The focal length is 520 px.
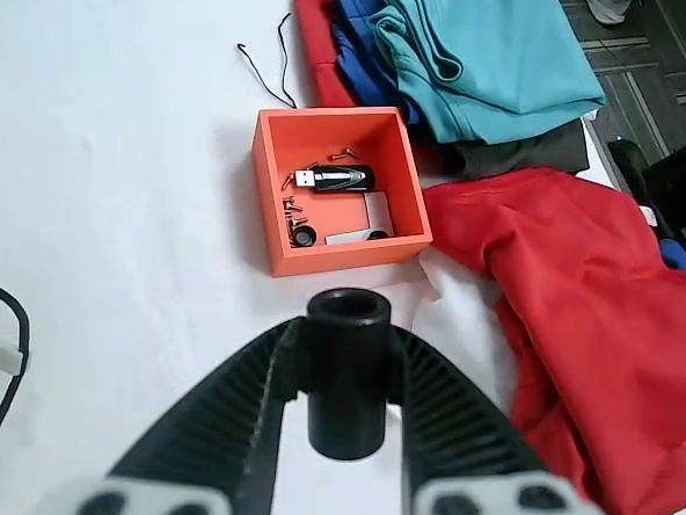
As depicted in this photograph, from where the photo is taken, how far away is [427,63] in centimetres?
36.4

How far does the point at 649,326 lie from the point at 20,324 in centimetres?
38.0

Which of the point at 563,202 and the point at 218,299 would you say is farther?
the point at 563,202

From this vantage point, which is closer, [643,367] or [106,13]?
[643,367]

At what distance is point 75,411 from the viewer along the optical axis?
1.007ft

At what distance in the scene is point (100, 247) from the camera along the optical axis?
13.29 inches

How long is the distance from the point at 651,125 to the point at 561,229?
55.26 inches

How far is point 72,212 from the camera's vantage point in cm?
34.0

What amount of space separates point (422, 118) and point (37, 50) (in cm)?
26.8

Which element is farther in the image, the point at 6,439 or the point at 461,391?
the point at 6,439

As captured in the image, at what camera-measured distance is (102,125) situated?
0.362 meters

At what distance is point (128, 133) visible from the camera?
1.195ft

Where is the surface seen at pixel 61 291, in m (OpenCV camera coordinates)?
(-0.170, 0.021, 0.325)

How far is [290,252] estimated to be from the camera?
1.036 feet

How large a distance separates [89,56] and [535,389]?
368 millimetres

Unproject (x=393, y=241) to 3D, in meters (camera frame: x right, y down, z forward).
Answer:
(0.032, -0.010, 0.334)

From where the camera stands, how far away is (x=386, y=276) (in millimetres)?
379

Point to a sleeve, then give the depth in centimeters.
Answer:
(348, 381), 13.2 centimeters
